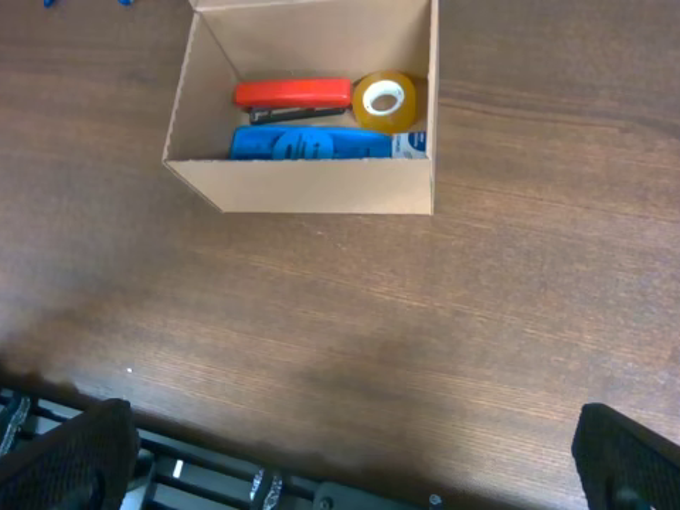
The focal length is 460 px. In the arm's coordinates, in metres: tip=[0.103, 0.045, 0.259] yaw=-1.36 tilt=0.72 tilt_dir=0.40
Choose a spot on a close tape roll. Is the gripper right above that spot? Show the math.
Close tape roll: pixel (384, 118)
Where the gripper would land: (414, 394)
Offset right in the picture ~ -0.020 m
Offset up in the picture ~ 0.232 m
Picture right, in the arm's axes = (cos(yaw), sin(yaw)) = (cos(-1.36), sin(-1.36)) = (0.209, -0.978)
Picture up, in the arm's axes = (-sin(yaw), cos(yaw)) = (0.978, 0.209)
Move = offset right * picture right + offset up * picture up = -0.020 * (0.209, -0.978) + 0.232 * (0.978, 0.209) = (0.223, 0.068) m
Goal = tip + move = (0.103, 0.045) + (0.223, 0.068) = (0.326, 0.113) m
Distance to move = sqrt(0.223**2 + 0.068**2) = 0.233 m
Lined up (within 0.02 m)? 0.233 >= 0.02, so no
